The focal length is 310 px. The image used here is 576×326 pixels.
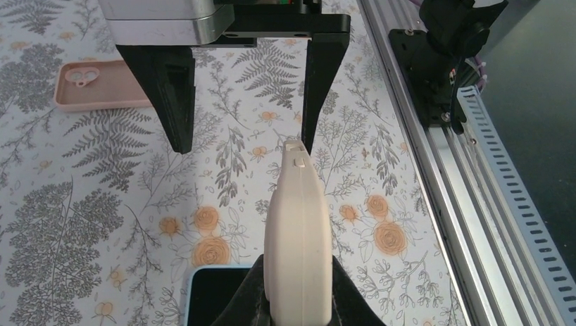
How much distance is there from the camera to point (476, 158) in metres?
0.422

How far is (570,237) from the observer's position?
381 mm

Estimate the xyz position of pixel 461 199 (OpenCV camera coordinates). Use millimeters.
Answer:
(224, 47, 389)

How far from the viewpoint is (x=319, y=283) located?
0.188 ft

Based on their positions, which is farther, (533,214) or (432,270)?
(533,214)

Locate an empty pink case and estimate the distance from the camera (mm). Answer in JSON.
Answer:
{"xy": [98, 84], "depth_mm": 400}

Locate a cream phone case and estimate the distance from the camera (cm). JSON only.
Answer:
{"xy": [298, 234], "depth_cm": 5.9}

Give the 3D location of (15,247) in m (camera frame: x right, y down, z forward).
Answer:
(-0.270, 0.084, 0.302)

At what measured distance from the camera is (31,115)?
0.371 m

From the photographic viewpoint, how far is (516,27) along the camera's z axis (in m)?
0.586

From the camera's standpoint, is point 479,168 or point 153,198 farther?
point 479,168

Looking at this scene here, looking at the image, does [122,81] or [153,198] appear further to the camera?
[122,81]

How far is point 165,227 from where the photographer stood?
0.330 meters

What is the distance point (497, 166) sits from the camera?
420 mm

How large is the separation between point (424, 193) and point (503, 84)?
0.276 metres

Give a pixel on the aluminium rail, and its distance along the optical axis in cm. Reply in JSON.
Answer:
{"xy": [450, 205], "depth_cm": 38.3}

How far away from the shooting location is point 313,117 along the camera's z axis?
7.36 inches

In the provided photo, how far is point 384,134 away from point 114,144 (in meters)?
0.351

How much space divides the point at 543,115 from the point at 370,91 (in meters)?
0.287
